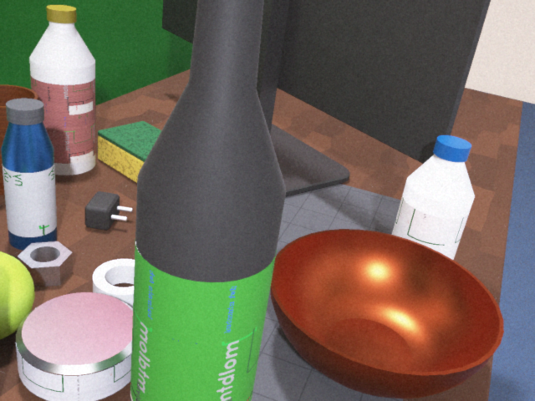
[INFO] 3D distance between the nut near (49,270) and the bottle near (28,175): 8.4cm
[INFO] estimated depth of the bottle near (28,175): 50.6cm
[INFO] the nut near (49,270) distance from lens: 49.3cm
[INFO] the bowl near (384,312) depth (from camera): 51.8cm
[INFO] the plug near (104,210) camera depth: 57.6cm
